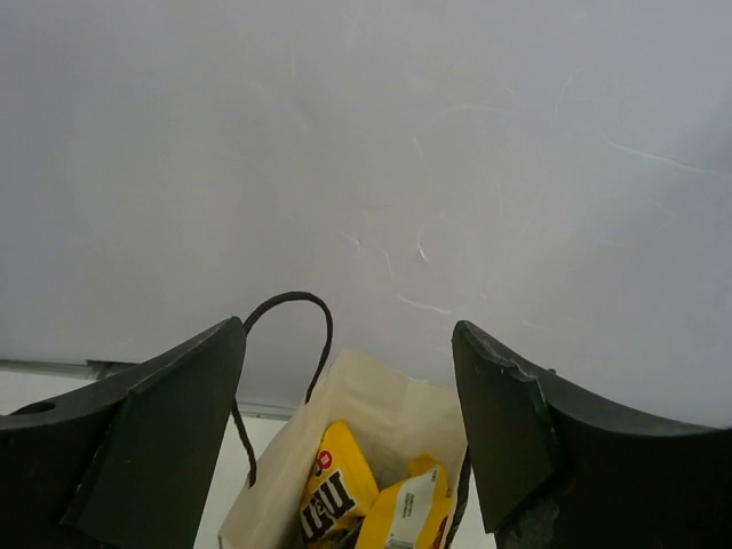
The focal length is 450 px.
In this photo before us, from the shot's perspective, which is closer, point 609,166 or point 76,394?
point 76,394

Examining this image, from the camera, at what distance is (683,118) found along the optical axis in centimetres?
34.0

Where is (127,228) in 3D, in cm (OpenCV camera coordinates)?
(-22.2, -4.9, 41.3)

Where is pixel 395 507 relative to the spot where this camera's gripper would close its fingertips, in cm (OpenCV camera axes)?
(2.4, 11.9, 11.8)

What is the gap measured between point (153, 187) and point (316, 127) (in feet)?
0.508

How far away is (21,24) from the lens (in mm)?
322

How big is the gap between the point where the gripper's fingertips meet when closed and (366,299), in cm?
30.2

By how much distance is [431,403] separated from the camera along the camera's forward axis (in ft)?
0.898

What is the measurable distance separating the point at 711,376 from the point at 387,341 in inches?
14.42

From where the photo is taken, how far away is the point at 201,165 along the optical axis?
377 mm

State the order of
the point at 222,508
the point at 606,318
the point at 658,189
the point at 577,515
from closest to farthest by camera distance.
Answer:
the point at 577,515
the point at 658,189
the point at 222,508
the point at 606,318

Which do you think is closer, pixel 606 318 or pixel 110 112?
pixel 110 112

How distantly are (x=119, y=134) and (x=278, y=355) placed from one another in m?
0.265

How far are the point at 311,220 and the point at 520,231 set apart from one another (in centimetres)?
18.8

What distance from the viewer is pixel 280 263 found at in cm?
43.0

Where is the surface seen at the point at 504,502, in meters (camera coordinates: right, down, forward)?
(0.030, 0.049, 0.098)

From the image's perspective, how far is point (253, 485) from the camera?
0.755ft

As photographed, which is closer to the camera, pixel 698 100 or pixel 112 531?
pixel 112 531

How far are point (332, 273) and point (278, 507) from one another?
0.724ft

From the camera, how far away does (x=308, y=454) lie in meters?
0.285

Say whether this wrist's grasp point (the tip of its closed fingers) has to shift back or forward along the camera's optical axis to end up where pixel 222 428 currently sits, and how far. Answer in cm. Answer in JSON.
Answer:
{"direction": "back", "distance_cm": 2.0}

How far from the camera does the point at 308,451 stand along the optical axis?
0.283m

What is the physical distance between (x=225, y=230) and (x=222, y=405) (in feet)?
1.009

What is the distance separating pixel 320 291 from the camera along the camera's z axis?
447mm

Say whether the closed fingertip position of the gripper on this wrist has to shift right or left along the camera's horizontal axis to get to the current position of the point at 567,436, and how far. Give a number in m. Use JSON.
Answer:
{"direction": "right", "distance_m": 0.037}

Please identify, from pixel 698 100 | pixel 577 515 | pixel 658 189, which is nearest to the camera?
pixel 577 515

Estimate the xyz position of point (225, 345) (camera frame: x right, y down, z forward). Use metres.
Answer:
(-0.041, 0.019, 0.132)
